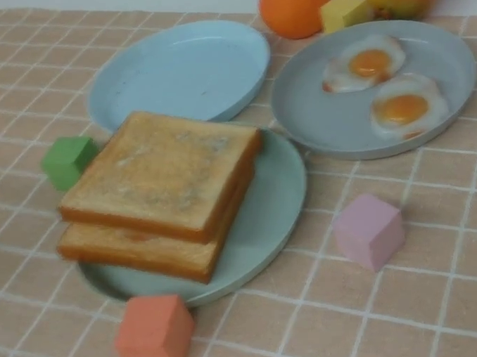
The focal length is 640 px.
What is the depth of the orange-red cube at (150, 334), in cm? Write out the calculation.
Physical size ≈ 4.8 cm
Endpoints: (117, 334), (192, 334)
Size in the image = 192 - 117 = 75 px
Depth = focal length · physical size / size in the image = 640 · 4.8 / 75 = 41.0 cm
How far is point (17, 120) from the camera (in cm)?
67.8
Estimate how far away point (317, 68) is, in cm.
62.6
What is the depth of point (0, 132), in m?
0.666
